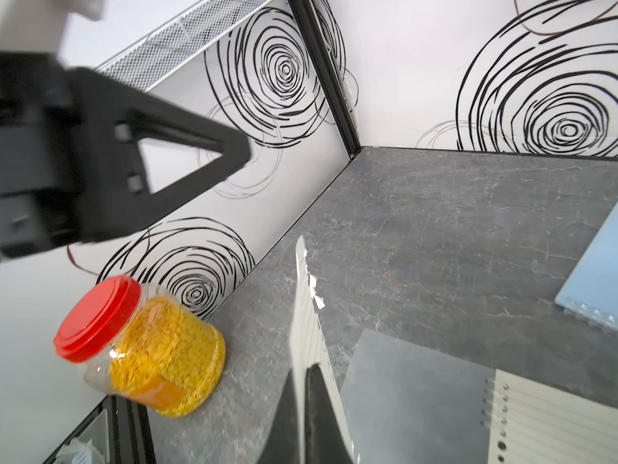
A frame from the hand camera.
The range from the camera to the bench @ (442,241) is 402mm.
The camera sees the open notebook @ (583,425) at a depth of 226mm.
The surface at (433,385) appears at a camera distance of 289mm.
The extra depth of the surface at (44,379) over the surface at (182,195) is 312mm.
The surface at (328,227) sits 540mm from the camera.
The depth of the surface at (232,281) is 615mm.
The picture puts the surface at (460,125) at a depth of 520mm.
